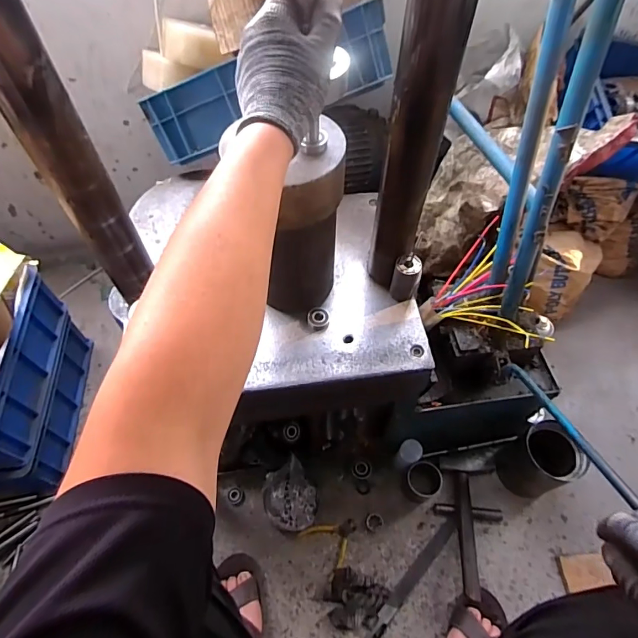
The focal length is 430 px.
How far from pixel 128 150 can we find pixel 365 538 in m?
1.084

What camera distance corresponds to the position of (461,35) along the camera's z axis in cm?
41.1

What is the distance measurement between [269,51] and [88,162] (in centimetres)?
24.6

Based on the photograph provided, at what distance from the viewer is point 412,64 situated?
0.434m

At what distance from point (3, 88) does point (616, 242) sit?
53.39 inches

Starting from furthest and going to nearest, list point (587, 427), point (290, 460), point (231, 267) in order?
point (587, 427) > point (290, 460) > point (231, 267)

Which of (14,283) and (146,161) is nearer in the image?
(14,283)

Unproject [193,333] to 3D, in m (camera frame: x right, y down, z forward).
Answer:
(-0.078, 0.009, 0.269)

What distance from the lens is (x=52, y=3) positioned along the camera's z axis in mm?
834

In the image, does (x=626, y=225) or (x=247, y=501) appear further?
(x=626, y=225)

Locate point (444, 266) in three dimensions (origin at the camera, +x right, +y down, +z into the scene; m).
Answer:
(0.242, -0.101, 0.834)

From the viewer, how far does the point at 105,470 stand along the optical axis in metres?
0.234

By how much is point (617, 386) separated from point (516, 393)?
482mm

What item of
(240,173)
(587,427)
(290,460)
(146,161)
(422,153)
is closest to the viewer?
(240,173)

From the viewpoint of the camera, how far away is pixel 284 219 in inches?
20.25

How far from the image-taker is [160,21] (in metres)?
0.800

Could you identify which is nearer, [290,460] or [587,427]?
[290,460]

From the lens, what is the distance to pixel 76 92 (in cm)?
96.0

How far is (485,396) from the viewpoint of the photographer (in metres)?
0.808

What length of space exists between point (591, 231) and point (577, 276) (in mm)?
117

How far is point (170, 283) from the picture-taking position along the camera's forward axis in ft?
0.936

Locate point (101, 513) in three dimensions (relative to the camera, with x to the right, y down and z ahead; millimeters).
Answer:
(-114, 102, 225)

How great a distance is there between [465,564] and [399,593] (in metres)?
0.141
